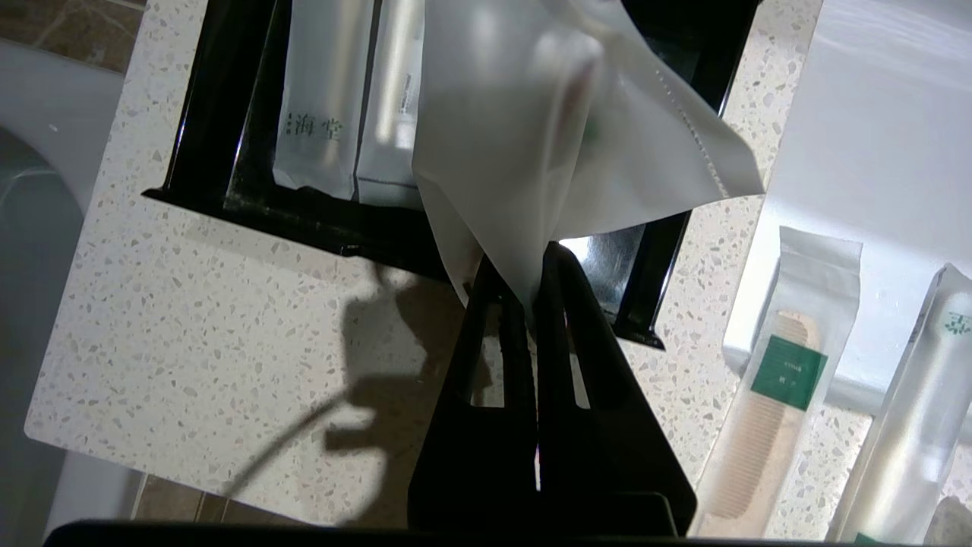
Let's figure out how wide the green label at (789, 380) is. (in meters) 0.028 meters.
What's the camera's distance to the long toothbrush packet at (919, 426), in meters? 0.223 meters.
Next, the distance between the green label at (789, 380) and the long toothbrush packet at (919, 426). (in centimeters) 5.9 centimeters.
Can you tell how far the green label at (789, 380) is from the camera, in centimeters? 23.1 centimeters.
